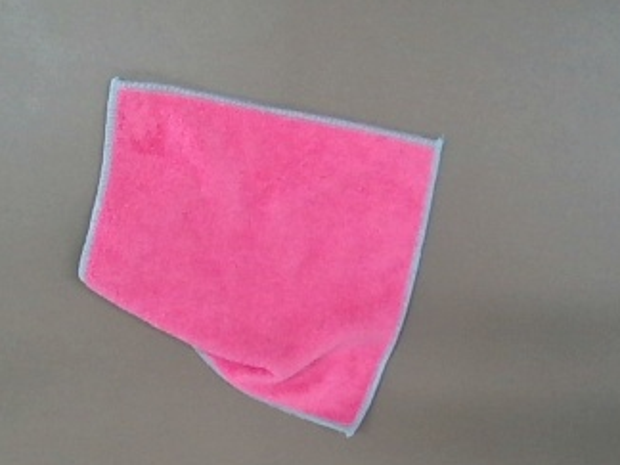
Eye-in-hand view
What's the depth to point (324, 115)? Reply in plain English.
The depth of point (324, 115) is 21.2 in.
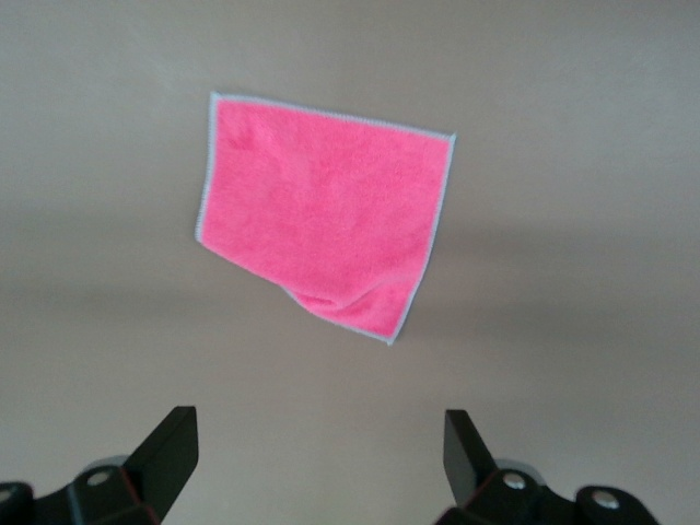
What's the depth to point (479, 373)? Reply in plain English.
The depth of point (479, 373) is 19.3 in.
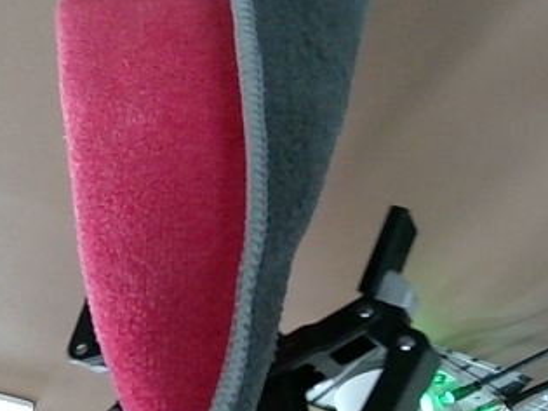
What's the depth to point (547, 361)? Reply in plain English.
The depth of point (547, 361) is 32.6 in.
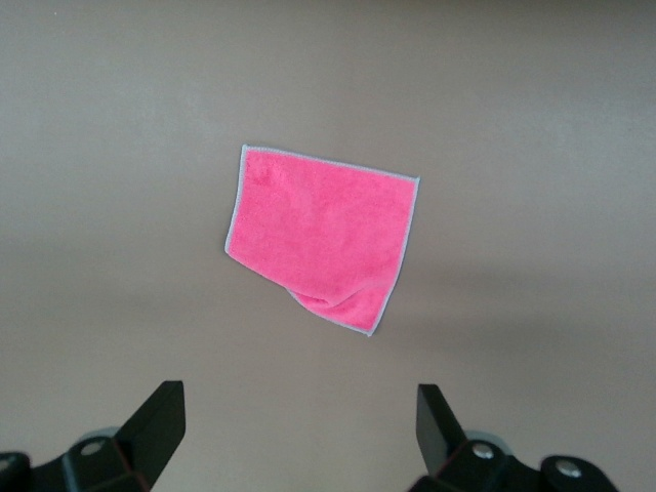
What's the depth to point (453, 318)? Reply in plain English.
The depth of point (453, 318) is 22.3 in.
